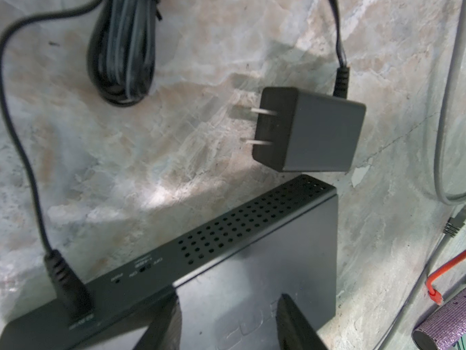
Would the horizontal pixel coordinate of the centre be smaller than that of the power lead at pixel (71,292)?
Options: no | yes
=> no
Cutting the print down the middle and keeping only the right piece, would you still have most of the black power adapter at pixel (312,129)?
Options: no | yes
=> yes
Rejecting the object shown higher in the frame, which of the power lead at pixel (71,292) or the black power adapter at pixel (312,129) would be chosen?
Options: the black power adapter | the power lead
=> the power lead
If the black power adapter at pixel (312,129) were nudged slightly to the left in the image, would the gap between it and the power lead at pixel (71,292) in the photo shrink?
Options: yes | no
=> yes
